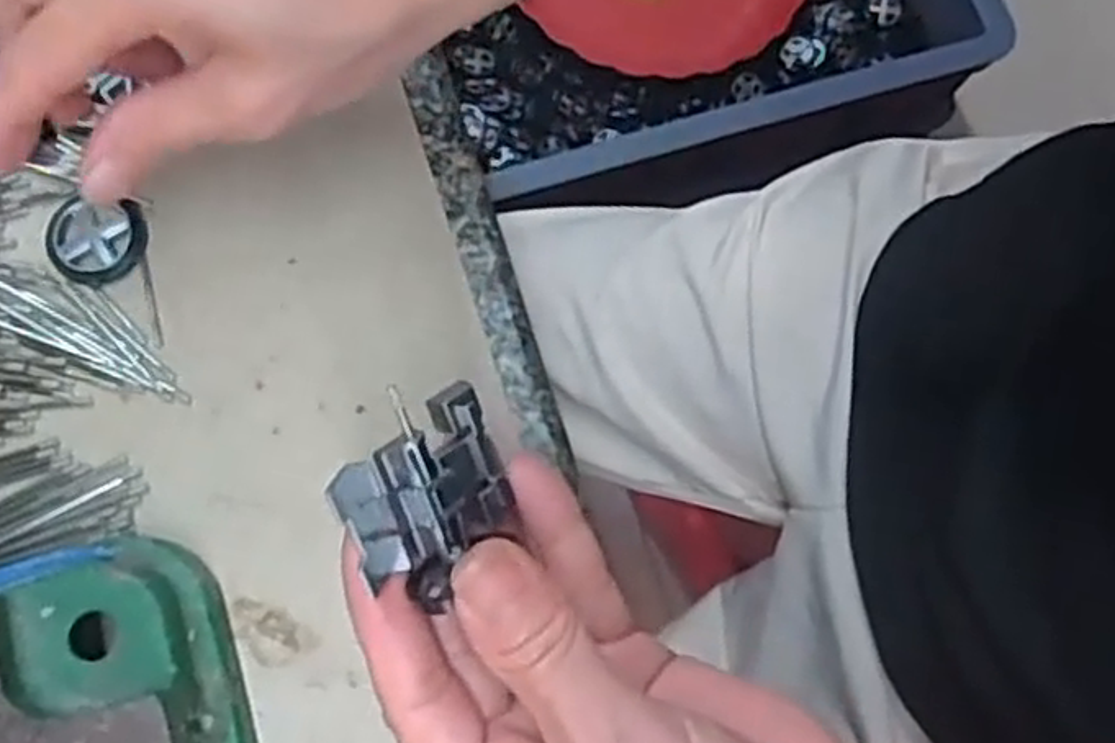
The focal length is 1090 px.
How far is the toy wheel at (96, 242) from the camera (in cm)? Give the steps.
Opposite edges: (45, 242), (147, 242)
Actual size ≈ 3.0 cm
Apparent size = 147 - 45 = 102 px
Distance from the camera = focal length · actual size / apparent size = 1090 · 3.0 / 102 = 32.1 cm
